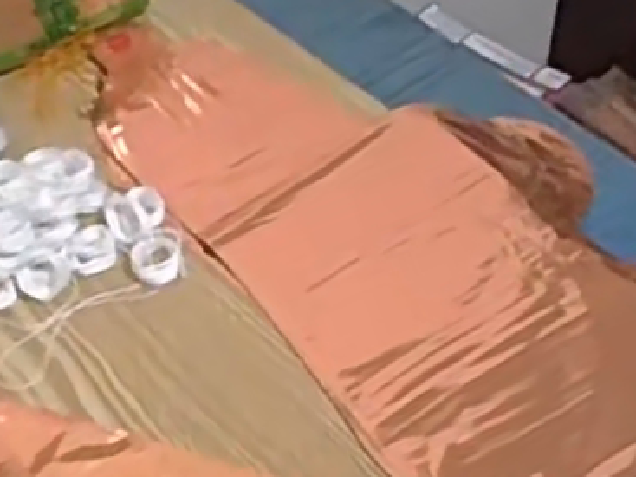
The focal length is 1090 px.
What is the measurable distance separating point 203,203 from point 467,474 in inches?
8.33

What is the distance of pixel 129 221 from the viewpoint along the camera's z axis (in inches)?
22.46

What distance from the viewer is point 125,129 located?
636 millimetres

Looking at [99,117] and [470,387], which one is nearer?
[470,387]

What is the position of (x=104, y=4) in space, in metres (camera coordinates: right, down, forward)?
(-0.132, -0.144, 0.680)

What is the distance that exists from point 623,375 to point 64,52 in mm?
389

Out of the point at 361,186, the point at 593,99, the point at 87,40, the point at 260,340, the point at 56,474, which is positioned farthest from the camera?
the point at 593,99

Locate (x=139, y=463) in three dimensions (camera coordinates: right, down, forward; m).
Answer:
(-0.080, 0.101, 0.482)

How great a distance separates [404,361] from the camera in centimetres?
51.4

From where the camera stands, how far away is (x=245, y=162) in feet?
2.001

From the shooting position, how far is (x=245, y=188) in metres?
0.595

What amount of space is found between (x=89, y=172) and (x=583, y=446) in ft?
0.959

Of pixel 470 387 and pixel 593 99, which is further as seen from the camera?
pixel 593 99

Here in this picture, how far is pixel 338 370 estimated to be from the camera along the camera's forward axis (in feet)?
1.689

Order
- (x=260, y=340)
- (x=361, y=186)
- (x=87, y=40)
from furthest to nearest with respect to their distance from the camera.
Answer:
(x=87, y=40) → (x=361, y=186) → (x=260, y=340)

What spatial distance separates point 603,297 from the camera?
1.777ft

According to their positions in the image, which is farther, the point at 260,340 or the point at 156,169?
the point at 156,169

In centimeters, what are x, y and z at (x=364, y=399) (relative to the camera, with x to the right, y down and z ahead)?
(2.2, 7.5, 50.3)

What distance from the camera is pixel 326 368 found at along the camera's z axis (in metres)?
0.517

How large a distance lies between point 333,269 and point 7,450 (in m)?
0.183

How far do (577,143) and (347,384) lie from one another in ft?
0.757

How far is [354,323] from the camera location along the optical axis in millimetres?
534

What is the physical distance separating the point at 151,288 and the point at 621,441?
0.789 feet
